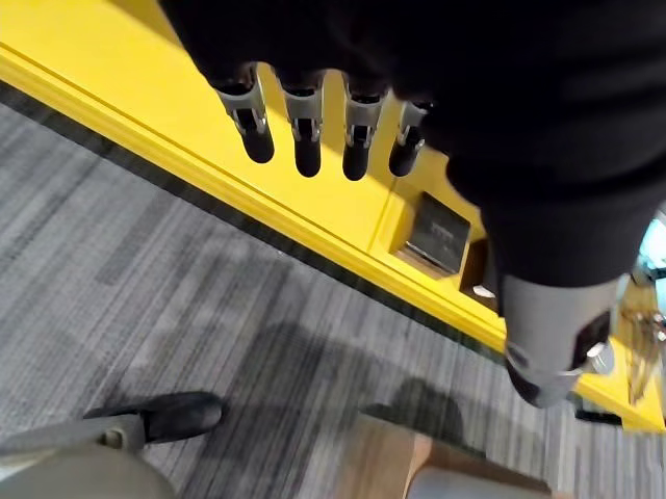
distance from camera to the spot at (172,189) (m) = 0.585
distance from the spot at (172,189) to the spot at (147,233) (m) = 0.092
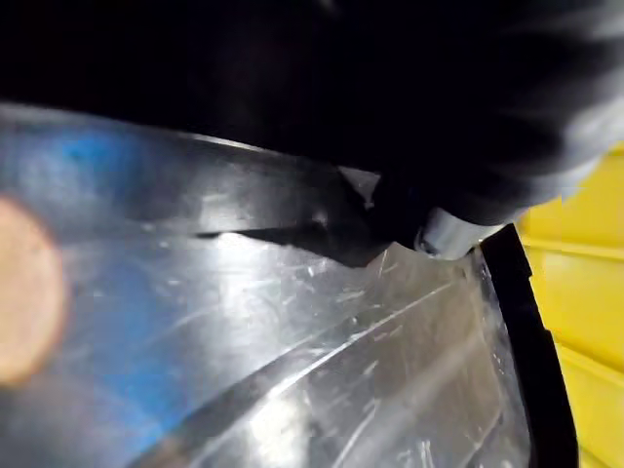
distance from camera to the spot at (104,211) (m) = 0.073
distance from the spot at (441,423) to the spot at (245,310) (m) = 0.099
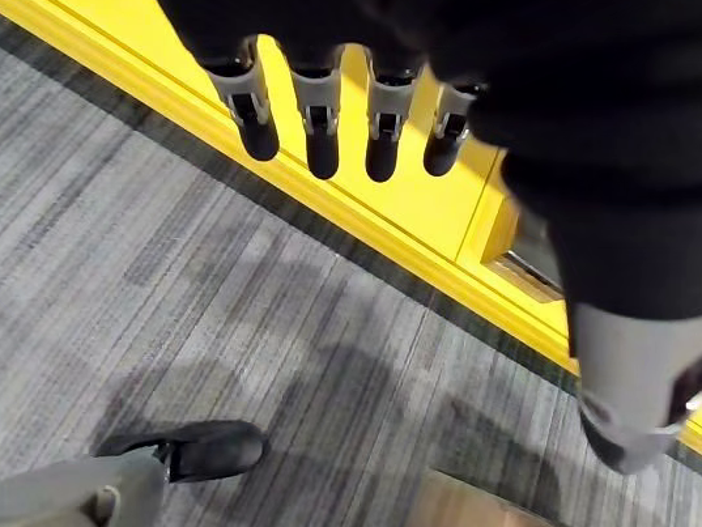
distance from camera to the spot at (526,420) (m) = 0.679
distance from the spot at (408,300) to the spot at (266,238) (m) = 0.244
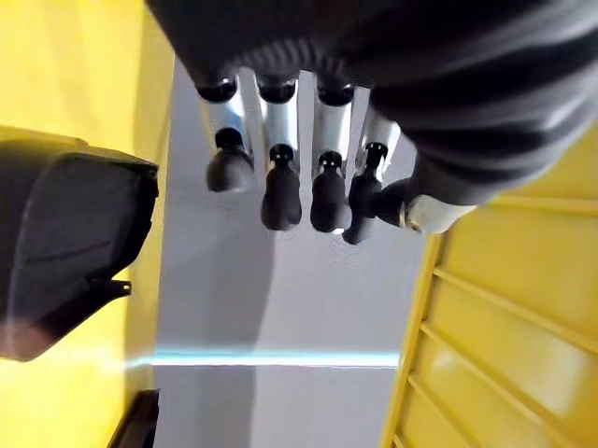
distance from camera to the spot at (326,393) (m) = 1.087
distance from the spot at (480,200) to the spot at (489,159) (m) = 0.023
